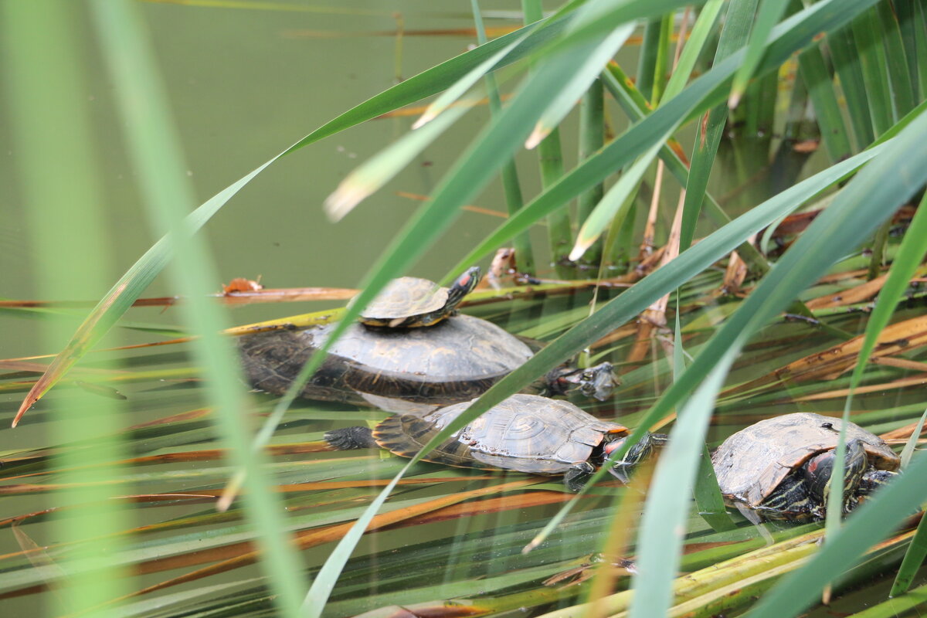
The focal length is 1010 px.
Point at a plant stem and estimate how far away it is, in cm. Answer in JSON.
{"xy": [585, 149], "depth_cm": 102.3}
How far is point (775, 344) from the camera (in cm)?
96.0
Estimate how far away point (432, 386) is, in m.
0.928
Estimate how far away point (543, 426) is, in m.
0.798
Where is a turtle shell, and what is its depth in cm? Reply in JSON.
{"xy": [388, 362], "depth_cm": 94.2}
